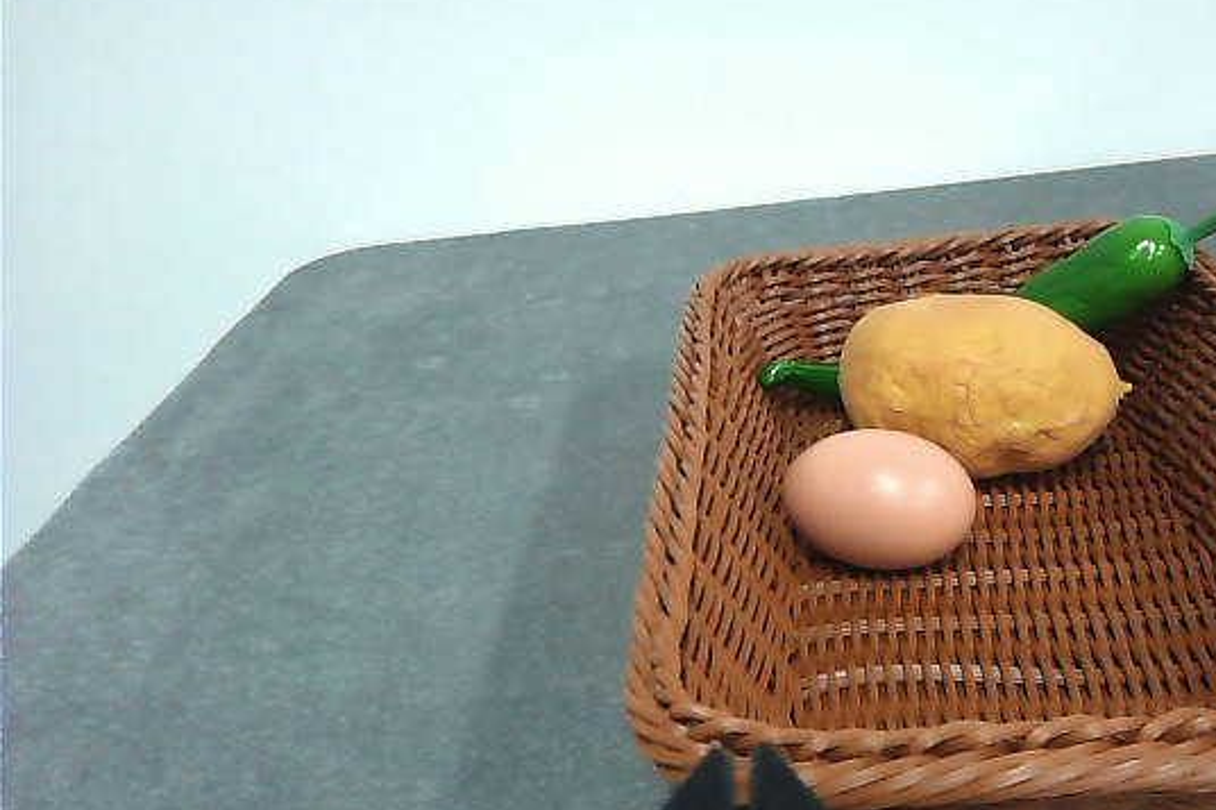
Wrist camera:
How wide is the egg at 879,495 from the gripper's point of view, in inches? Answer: 2.3 inches or so.
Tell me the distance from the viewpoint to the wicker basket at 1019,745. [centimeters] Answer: 19.4 centimeters from the camera.
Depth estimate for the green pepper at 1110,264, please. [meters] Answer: Somewhere near 0.373 meters.
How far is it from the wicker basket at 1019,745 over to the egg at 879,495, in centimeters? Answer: Roughly 12.2 centimeters in a straight line.
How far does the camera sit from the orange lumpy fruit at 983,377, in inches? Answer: It's 12.9 inches away.
